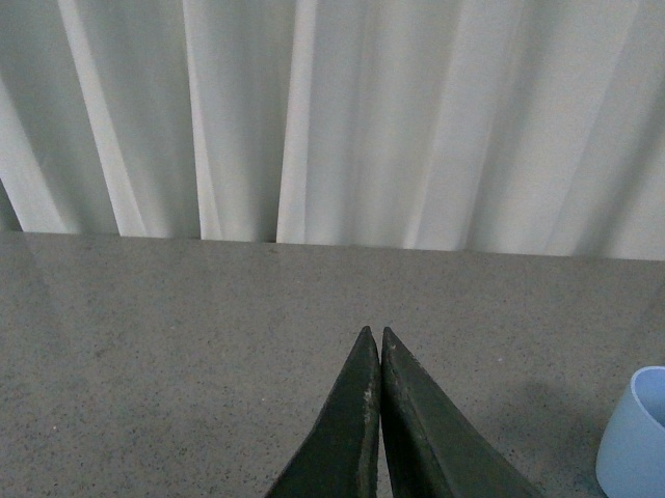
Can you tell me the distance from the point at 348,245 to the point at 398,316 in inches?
7.94

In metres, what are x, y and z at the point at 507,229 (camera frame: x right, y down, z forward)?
(0.281, -0.041, 0.661)

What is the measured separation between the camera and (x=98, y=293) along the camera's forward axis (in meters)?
0.552

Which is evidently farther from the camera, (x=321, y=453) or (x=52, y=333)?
(x=52, y=333)

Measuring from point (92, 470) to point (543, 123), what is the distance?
638 mm

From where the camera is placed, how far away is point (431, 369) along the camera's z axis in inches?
17.83

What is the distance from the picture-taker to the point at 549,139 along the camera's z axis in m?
0.562

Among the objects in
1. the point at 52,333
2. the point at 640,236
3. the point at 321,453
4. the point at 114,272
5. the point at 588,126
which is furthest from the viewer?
the point at 640,236

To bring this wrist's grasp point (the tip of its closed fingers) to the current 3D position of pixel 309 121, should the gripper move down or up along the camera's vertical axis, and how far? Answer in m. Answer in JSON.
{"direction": "up", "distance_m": 0.200}

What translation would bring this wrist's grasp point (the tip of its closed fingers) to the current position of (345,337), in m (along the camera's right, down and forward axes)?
(0.007, 0.077, 0.392)

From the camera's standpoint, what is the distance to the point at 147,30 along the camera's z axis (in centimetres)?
52.8

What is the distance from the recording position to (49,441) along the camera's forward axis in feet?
1.192

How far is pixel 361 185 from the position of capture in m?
0.643

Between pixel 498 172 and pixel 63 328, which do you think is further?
pixel 498 172

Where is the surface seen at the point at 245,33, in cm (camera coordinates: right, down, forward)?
(-11.0, -28.3, 52.6)

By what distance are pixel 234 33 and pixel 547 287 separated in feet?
1.799

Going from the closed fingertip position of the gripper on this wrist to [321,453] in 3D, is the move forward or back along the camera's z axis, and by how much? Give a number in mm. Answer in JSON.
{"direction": "back", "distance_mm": 40}

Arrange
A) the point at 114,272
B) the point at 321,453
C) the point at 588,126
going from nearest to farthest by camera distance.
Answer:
the point at 321,453 < the point at 588,126 < the point at 114,272

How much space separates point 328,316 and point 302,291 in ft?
0.217

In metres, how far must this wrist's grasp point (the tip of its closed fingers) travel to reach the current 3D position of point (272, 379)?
0.357

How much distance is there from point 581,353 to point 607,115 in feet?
1.041

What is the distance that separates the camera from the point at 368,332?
0.310 feet

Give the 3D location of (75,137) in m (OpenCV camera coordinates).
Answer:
(-0.385, -0.177, 0.616)

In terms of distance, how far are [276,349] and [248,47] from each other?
0.387 m

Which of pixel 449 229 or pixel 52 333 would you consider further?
pixel 449 229

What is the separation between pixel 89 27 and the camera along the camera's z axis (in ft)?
1.607

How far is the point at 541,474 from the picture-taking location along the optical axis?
35.2 cm
